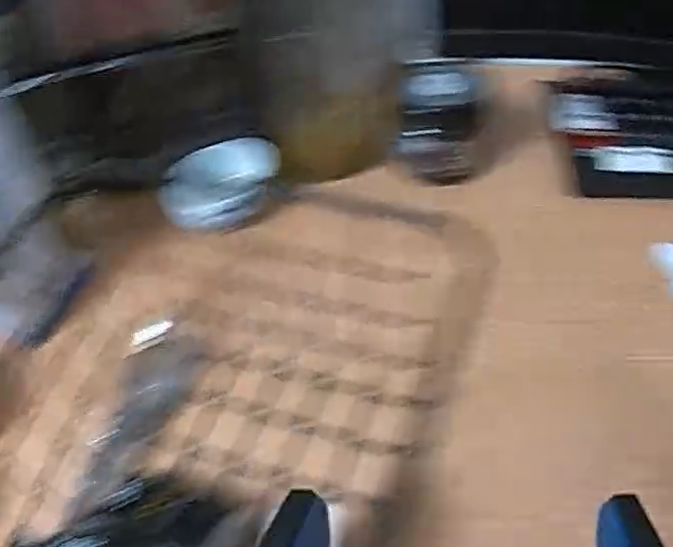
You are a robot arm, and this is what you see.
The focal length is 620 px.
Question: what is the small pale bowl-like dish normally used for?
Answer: it's normally used for holding small amounts of food or sauce.

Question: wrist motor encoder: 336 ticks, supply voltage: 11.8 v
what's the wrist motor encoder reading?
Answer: 336 ticks

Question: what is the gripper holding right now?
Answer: nothing that can be seen

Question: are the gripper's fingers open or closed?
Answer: they're open, with a wide gap between them.

Question: The desk at pixel (527, 384) further away than the point at (161, 98)? Yes or no?
Answer: No.

